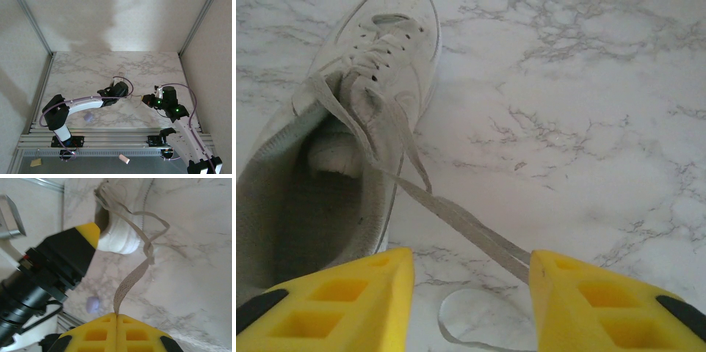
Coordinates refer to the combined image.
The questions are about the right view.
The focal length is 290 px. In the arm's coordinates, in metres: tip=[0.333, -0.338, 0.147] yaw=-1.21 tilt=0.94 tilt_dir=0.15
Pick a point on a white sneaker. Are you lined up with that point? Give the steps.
White sneaker: pixel (383, 66)
Spot straight below the gripper: (424, 280)
Gap right in the image ≈ -0.044 m
Gap up in the image ≈ 0.115 m
Image right, in the arm's axes = (cos(yaw), sin(yaw)) = (cos(-1.21), sin(-1.21)) = (0.353, -0.936)
Image up, in the arm's axes = (-sin(yaw), cos(yaw)) = (0.936, 0.353)
Move = gap right × image right + gap up × image up = -0.044 × (0.353, -0.936) + 0.115 × (0.936, 0.353) = (0.092, 0.082) m
New position = tip + move = (0.333, -0.338) + (0.092, 0.082) = (0.425, -0.256) m
Length of the move = √(0.092² + 0.082²) = 0.123 m
Lined up (within 0.02 m)? 0.123 ≥ 0.02, so no
